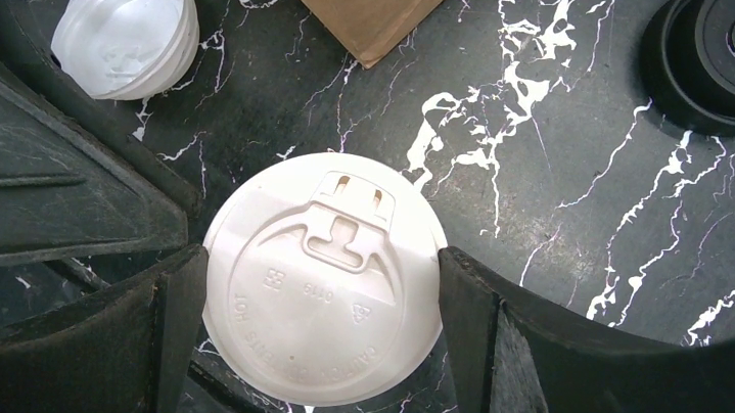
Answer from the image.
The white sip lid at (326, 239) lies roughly 0.8 cm from the fingertips.
